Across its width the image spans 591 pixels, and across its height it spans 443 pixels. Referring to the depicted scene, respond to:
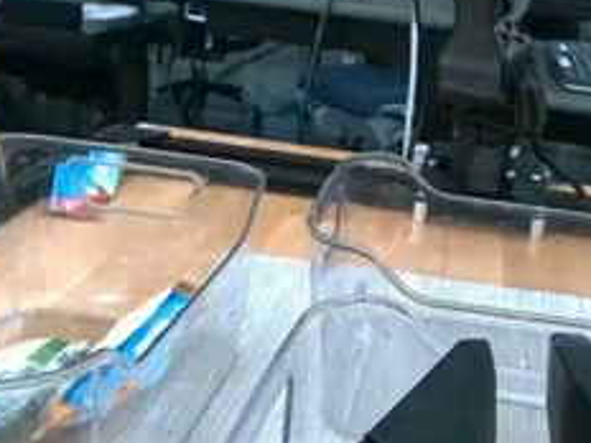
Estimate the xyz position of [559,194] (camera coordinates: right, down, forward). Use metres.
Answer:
(0.258, -0.026, 0.779)

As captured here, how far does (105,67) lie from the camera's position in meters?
2.159

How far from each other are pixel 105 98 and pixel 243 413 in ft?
6.162

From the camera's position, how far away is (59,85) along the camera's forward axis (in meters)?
2.190

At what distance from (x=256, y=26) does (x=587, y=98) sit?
1.432 feet

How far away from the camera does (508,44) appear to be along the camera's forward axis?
2.235ft

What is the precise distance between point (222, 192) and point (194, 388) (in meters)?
0.332

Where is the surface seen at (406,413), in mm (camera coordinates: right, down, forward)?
(11, 18, 79)

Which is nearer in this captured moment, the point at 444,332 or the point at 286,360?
the point at 444,332

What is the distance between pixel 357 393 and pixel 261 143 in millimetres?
474

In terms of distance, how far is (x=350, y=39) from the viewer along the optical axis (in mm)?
1063

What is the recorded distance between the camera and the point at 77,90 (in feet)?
7.210

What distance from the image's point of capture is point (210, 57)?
119.1 centimetres

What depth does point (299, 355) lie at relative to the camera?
0.495m

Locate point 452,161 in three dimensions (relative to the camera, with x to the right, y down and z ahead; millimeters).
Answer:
(145, -55, 745)

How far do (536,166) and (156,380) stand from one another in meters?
0.440

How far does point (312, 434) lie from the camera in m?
0.419

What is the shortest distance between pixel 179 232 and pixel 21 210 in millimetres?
124

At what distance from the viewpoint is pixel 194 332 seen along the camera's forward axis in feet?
1.657
